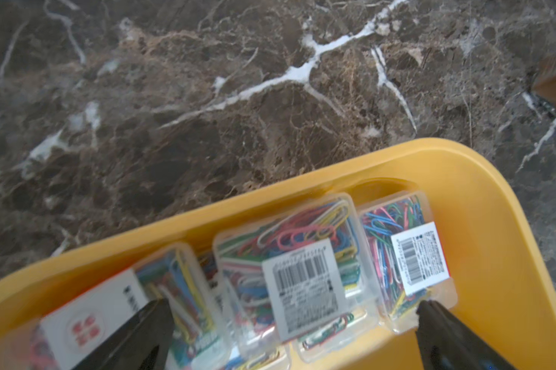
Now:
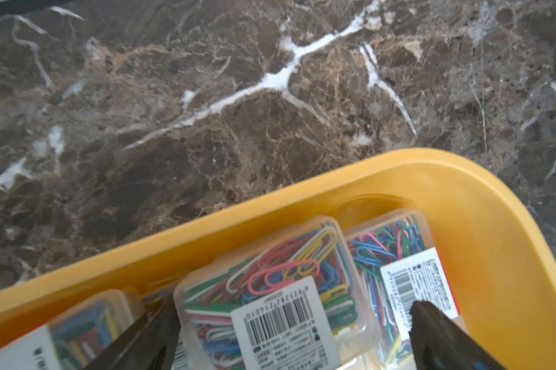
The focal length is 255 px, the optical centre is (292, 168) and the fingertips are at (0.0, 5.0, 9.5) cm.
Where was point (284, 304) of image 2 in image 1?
[306, 259]
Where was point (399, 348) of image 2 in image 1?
[402, 303]
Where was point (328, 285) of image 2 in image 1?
[341, 247]
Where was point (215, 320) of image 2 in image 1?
[246, 268]
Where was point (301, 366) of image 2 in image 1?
[317, 309]
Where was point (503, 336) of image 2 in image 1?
[484, 291]
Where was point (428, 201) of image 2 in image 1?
[430, 184]
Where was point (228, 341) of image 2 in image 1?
[256, 286]
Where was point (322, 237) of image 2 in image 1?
[338, 208]
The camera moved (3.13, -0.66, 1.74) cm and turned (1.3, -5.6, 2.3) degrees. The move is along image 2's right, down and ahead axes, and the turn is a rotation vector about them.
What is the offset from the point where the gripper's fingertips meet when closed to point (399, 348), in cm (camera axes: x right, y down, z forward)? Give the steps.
Match in image 1: (402, 303)
Lens distortion: small
Without the rotation = (402, 303) rotated by (-1.3, 5.6, -2.3) degrees = (441, 312)
Shift in x = 441 - 399 = 42 px
Pixels from centre = 441 - 292 = 149 px
Depth = (focal length × move right - pixels from centre × move ahead) / shift = (255 × 3.13 - 149 × 1.74) / 42 = (798.15 - 259.26) / 42 = 538.89 / 42 = 12.8 cm
Right of the camera ≈ 5.4 cm
Down from the camera ≈ 8.5 cm
From the fingertips = (right, down, depth) - fingertips = (5.4, 8.5, 12.8) - (0.0, 5.0, 9.5) = (5.4, 3.5, 3.3) cm
Between the fingers? no
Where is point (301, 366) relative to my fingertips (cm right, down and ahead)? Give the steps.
Match in image 1: (317, 309)
Lens distortion: small
Without the rotation = (317, 309) rotated by (-1.3, 5.6, -2.3) degrees = (349, 317)
Shift in y = 317 - 366 = -49 px
Pixels from centre = 317 - 168 = 149 px
Depth = (focal length × move down - pixels from centre × move ahead) / shift = (255 × (-0.66) - 149 × 1.74) / (-49) = (-168.3 - 259.26) / (-49) = -427.56 / (-49) = 8.7 cm
Right of the camera ≈ 0.3 cm
Down from the camera ≈ 6.3 cm
From the fingertips = (right, down, depth) - fingertips = (0.3, 6.3, 8.7) - (0.0, 5.0, 9.5) = (0.3, 1.3, -0.8) cm
Between the fingers? yes
